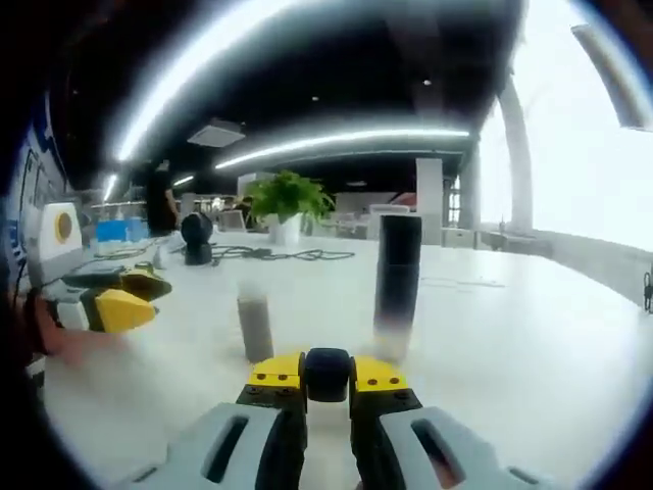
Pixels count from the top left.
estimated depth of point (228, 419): 4.3 cm.
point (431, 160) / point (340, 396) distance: 547.9 cm.
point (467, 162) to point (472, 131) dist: 99.7 cm.
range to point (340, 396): 9.3 cm.
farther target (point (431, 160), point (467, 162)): Point (431, 160).
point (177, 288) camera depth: 30.5 cm.
